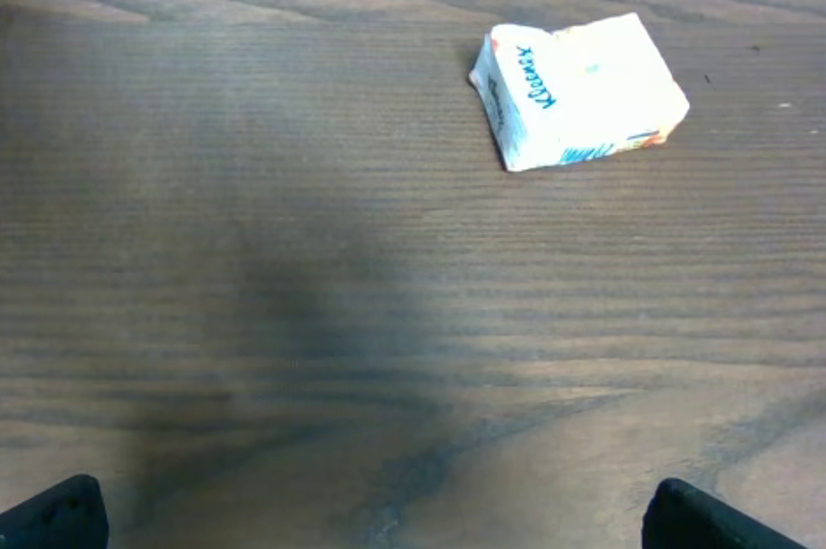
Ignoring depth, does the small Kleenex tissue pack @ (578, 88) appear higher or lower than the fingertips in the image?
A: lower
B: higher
B
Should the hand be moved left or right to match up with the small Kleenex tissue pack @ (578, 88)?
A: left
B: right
B
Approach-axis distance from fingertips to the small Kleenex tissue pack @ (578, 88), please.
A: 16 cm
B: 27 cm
A
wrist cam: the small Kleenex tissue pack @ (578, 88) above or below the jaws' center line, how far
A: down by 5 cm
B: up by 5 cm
B
